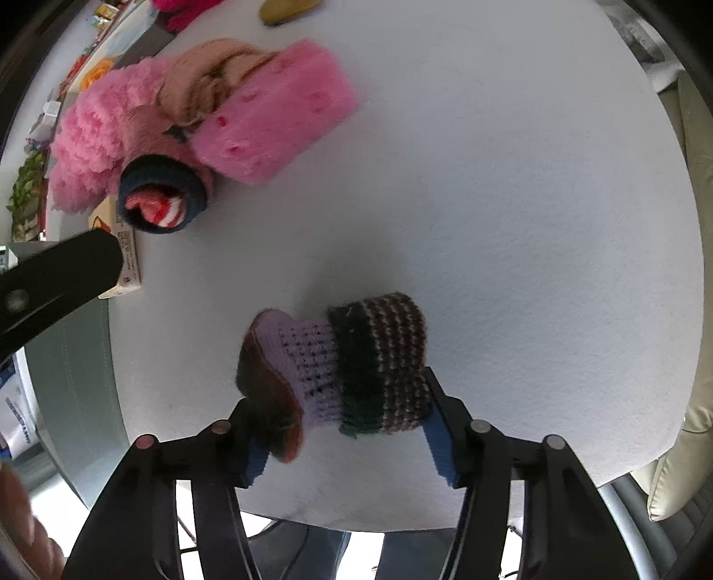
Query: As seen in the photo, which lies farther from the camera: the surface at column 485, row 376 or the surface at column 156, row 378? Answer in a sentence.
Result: In terms of distance to the camera, between the surface at column 485, row 376 and the surface at column 156, row 378 the larger belongs to the surface at column 156, row 378.
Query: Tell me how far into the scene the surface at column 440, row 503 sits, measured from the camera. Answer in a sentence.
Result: From where the picture was taken, the surface at column 440, row 503 is about 0.128 metres away.
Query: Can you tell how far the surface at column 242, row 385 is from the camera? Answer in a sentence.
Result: The estimated depth of the surface at column 242, row 385 from the camera is 0.086 metres.
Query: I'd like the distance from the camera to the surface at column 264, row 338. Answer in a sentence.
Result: The surface at column 264, row 338 has a depth from the camera of 0.083 metres.
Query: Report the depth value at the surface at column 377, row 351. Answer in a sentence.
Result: Relative to the camera, the surface at column 377, row 351 sits at a depth of 0.087 metres.
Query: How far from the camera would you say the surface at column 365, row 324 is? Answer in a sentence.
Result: Along the camera's viewing axis, the surface at column 365, row 324 is 0.088 metres out.
